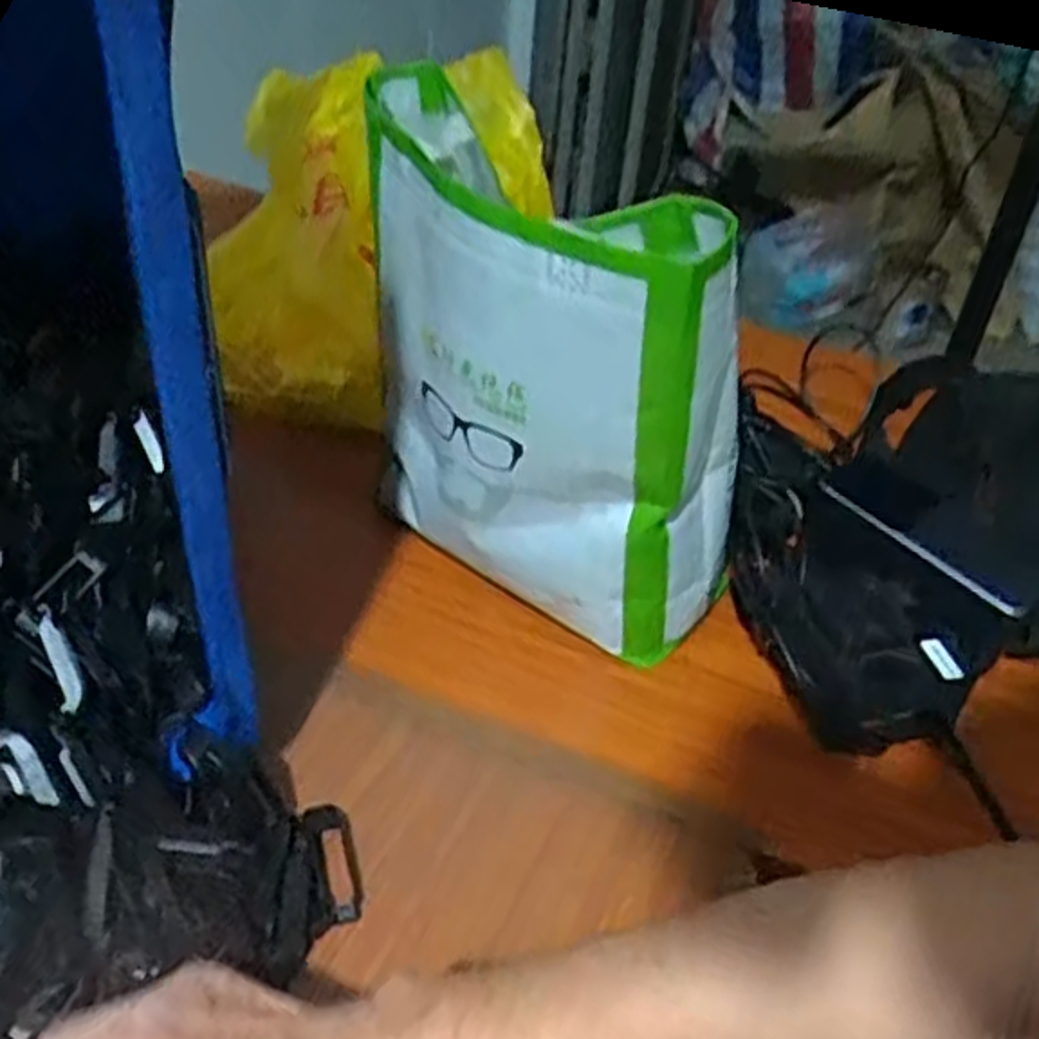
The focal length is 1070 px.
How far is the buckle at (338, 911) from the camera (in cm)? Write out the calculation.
Edges: (320, 805), (353, 923)
True size ≈ 5.2 cm
Size in the image = √((353 - 320)² + (923 - 805)²) = 123 px
Distance from the camera = focal length × true size / size in the image = 1070 × 5.2 / 123 = 45.2 cm
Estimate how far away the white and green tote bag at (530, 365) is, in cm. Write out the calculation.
Edges: (385, 68), (649, 665)
True size ≈ 32.6 cm
Size in the image = √((649 - 385)² + (665 - 68)²) = 653 px
Distance from the camera = focal length × true size / size in the image = 1070 × 32.6 / 653 = 53.4 cm
